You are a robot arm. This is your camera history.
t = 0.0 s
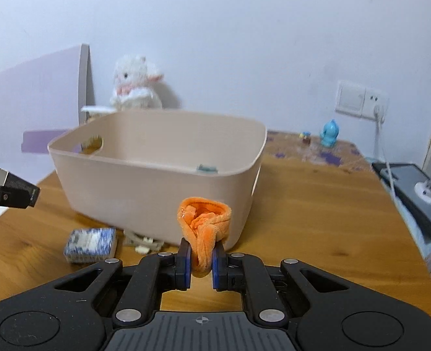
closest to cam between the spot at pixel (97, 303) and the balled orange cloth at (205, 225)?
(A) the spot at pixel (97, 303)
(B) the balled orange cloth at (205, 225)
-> (A) the spot at pixel (97, 303)
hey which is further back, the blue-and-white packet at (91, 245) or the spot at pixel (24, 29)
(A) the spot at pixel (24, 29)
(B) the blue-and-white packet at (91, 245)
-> (A) the spot at pixel (24, 29)
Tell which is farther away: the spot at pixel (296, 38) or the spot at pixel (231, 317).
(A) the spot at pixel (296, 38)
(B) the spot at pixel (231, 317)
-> (A) the spot at pixel (296, 38)
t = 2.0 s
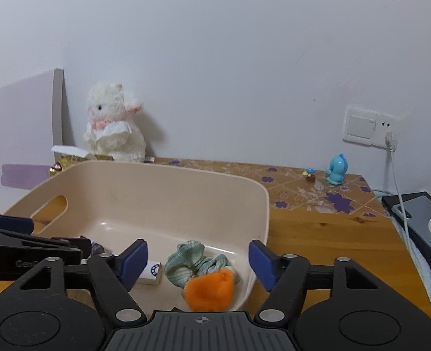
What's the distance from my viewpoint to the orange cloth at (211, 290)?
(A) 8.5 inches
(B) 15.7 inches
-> (A) 8.5 inches
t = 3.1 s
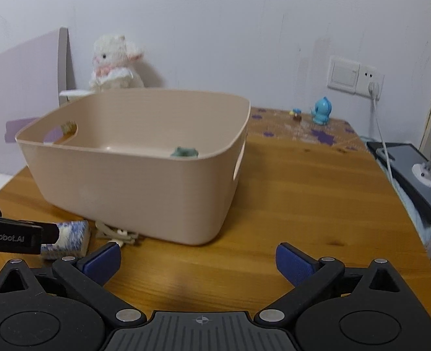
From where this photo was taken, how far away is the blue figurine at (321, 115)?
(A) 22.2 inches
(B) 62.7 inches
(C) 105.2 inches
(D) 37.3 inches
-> (A) 22.2 inches
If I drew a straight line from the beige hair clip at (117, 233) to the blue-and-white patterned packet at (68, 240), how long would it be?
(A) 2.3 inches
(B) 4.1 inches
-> (A) 2.3 inches
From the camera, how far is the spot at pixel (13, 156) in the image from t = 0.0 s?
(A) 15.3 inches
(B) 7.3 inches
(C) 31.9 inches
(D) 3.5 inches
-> (C) 31.9 inches
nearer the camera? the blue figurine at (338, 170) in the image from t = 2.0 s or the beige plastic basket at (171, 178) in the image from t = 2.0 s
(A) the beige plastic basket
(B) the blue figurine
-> (A) the beige plastic basket
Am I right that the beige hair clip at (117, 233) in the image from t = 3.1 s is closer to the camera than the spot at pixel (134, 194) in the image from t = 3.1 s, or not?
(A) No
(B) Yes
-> (A) No
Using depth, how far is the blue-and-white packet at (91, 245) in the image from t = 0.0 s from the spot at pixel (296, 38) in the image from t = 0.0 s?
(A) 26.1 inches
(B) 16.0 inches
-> (A) 26.1 inches
